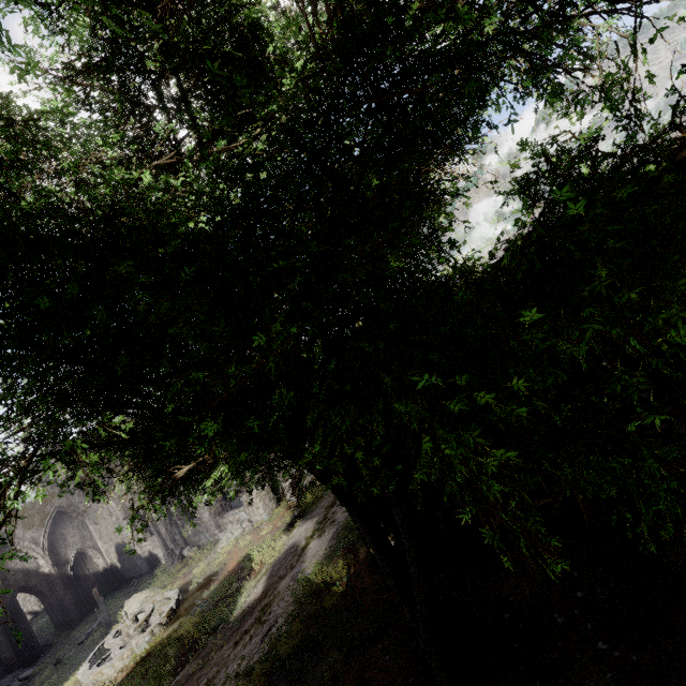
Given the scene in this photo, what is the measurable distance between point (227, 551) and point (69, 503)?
794 inches

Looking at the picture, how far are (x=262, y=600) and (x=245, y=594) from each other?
134cm

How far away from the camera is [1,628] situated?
75.2 feet

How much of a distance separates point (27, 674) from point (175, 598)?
13.5m

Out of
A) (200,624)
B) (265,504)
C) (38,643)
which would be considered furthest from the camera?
(38,643)

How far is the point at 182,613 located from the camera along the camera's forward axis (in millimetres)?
15172

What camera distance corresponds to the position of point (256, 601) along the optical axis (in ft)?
41.8

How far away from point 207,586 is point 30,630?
62.6 ft

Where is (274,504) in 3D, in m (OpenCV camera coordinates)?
(-4.24, 10.04, 21.34)

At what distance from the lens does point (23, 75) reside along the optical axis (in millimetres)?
1842

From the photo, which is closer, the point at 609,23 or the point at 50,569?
the point at 609,23

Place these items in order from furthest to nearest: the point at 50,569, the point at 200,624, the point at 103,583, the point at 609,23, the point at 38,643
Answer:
the point at 103,583 → the point at 50,569 → the point at 38,643 → the point at 200,624 → the point at 609,23

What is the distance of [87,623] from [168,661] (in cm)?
1784

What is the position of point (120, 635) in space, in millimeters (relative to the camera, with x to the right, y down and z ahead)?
(-9939, 13053, 15328)

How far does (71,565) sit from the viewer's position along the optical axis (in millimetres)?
27656

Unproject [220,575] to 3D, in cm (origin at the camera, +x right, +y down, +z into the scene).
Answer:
(-598, 1131, 1672)

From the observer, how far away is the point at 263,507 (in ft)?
67.6

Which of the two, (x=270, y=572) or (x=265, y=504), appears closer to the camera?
(x=270, y=572)

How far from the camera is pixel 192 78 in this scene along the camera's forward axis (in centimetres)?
436

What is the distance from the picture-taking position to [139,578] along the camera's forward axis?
1052 inches

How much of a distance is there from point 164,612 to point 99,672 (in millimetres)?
2608

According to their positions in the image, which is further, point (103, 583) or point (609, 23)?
point (103, 583)

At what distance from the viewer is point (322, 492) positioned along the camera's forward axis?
63.6ft
